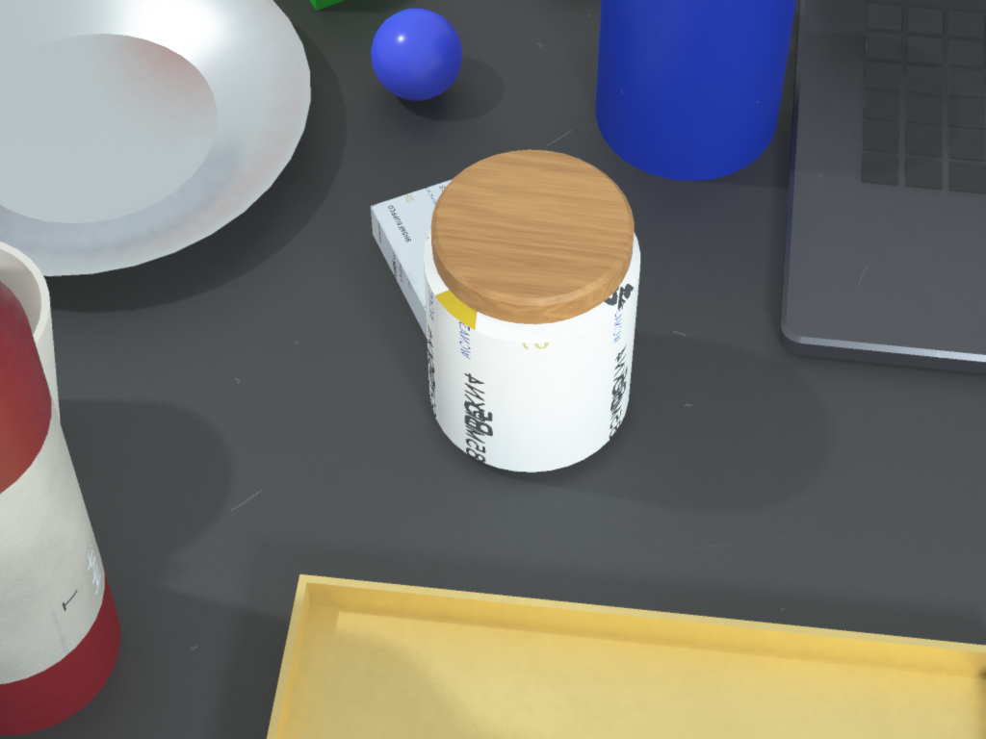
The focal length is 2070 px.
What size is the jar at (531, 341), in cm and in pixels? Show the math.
Actual size ≈ 13.0 cm
Edge pixels: (531, 150), (531, 471)
Apparent size = 471 - 150 = 321 px
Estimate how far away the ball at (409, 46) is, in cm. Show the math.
Actual size ≈ 4.1 cm
Edge pixels: (384, 21), (449, 86)
Apparent size = √((449 - 384)² + (86 - 21)²) = 92 px
Distance = focal length · actual size / apparent size = 2070 · 4.1 / 92 = 92.2 cm
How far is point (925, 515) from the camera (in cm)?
82.0
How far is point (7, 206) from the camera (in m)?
0.91
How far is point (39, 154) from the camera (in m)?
0.93
